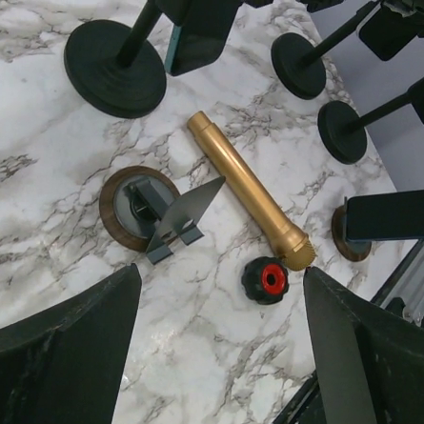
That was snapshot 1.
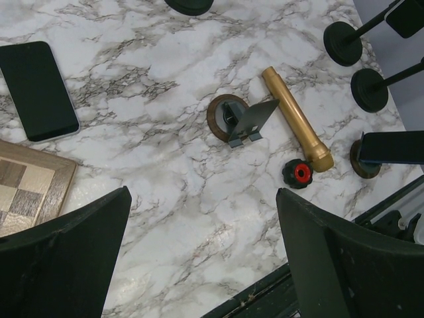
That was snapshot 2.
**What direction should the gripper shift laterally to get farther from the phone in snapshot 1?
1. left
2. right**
1.

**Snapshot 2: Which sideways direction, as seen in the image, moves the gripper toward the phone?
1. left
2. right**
1.

